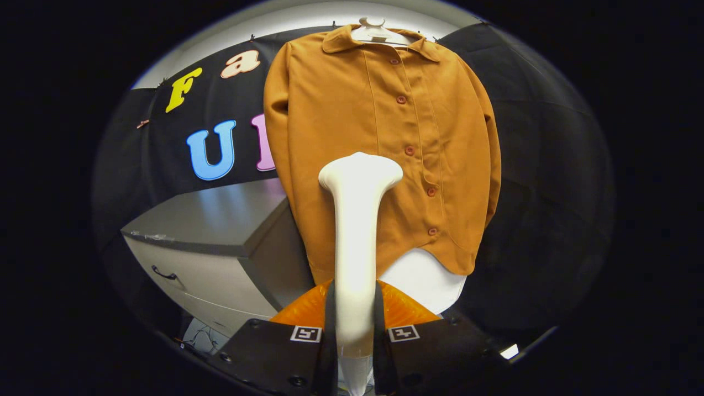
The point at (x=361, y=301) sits 10 cm from the camera.
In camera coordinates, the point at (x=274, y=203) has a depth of 26 cm.
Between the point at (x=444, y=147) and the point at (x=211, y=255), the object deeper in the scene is the point at (x=444, y=147).
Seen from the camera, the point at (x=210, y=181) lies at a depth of 74 cm.
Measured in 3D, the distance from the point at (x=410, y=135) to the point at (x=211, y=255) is 35 cm.
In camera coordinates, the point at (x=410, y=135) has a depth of 27 cm.
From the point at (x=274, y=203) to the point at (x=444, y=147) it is 30 cm.
